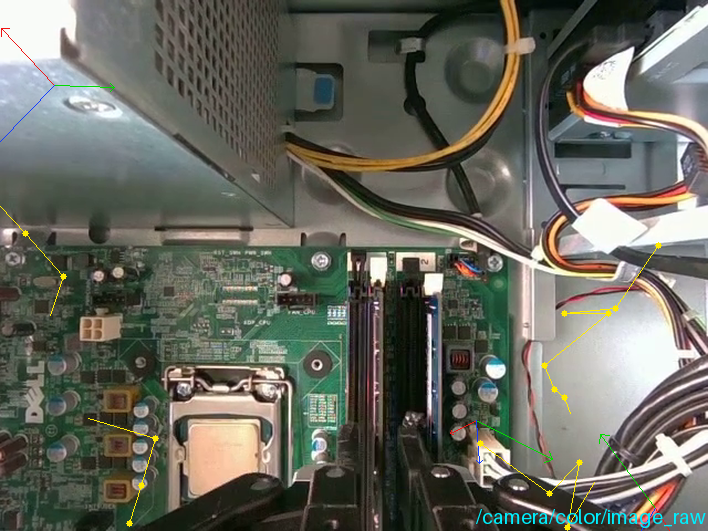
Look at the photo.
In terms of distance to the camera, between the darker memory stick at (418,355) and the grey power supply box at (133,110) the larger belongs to the darker memory stick.
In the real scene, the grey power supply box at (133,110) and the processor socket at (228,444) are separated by 15.2 centimetres, point to point.
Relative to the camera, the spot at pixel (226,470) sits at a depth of 17.8 centimetres.
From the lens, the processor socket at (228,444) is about 17.8 centimetres away.
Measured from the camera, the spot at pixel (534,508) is 9.4 centimetres away.
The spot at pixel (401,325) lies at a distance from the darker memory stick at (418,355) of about 1.3 centimetres.
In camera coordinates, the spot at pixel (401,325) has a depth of 17.2 centimetres.
